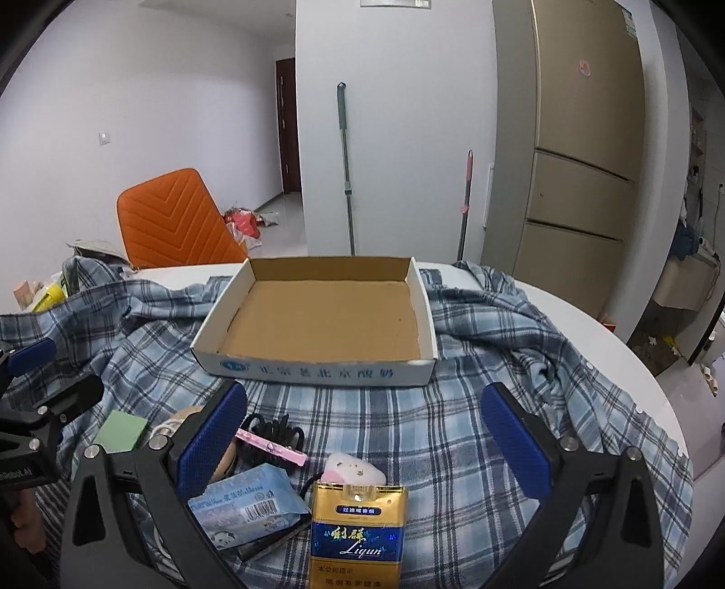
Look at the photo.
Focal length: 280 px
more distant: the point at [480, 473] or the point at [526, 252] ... point at [526, 252]
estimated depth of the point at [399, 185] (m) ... 1.262
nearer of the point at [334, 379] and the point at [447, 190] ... point at [334, 379]
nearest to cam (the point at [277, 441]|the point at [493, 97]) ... point at [277, 441]
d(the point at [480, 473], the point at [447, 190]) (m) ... 1.306
